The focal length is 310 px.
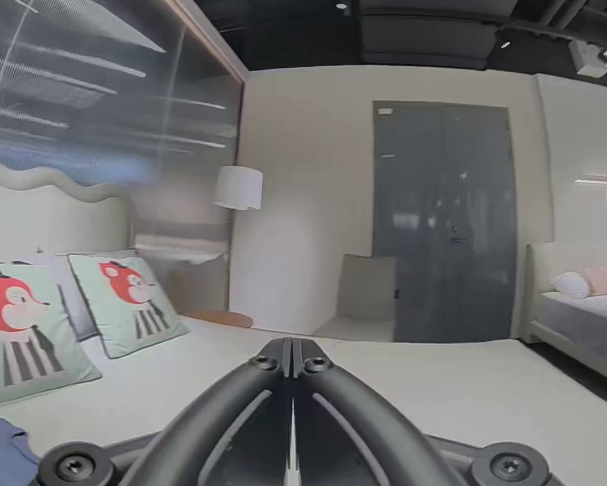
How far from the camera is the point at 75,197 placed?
3.828 ft

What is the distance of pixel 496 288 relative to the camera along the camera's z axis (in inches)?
102.45

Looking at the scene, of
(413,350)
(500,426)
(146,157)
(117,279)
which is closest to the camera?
(500,426)

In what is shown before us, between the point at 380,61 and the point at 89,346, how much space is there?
10.729 feet

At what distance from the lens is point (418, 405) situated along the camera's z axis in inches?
28.80

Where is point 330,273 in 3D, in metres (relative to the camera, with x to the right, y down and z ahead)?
(0.248, 0.292, 2.906)

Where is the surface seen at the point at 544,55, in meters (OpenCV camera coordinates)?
(2.829, -2.060, 2.408)

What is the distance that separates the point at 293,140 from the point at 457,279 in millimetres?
2091

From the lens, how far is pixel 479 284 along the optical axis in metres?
2.638

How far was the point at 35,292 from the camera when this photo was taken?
0.651 meters

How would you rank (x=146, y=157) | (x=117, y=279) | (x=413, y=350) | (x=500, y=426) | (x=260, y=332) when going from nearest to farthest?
1. (x=500, y=426)
2. (x=117, y=279)
3. (x=413, y=350)
4. (x=260, y=332)
5. (x=146, y=157)

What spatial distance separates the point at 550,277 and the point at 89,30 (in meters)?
3.805

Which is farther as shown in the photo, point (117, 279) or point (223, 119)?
point (223, 119)

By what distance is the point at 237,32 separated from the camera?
313.6 cm

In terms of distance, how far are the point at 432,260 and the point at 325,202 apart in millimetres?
1150

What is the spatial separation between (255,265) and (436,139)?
215.5cm

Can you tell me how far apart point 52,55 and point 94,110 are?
380mm

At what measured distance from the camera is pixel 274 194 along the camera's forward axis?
3.008 meters

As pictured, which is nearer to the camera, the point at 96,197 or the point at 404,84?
the point at 96,197

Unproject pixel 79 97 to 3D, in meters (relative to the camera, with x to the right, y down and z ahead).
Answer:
(-1.104, -0.678, 1.140)

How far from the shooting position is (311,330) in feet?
9.611

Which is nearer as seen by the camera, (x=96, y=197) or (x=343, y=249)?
(x=96, y=197)

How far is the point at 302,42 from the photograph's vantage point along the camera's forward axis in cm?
296.0
